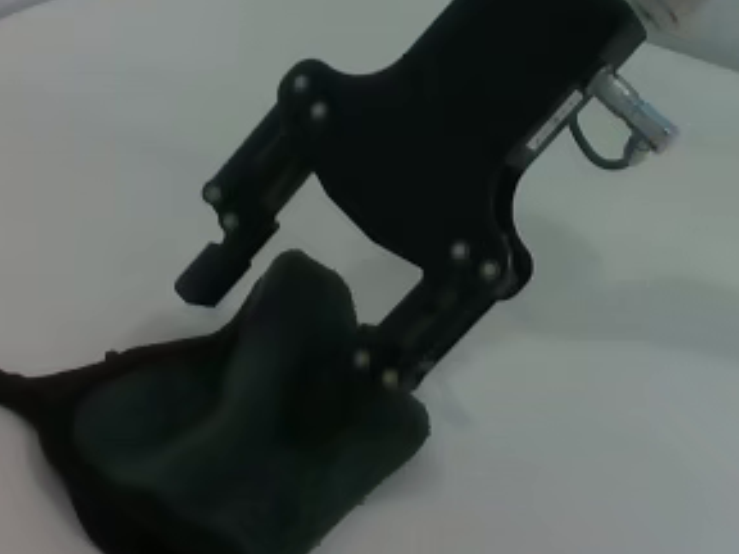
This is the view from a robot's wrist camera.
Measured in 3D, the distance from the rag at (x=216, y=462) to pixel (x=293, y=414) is 3 centimeters.
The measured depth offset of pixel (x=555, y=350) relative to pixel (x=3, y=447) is 11 centimeters.
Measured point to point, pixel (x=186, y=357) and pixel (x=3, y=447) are 6 centimeters apart.
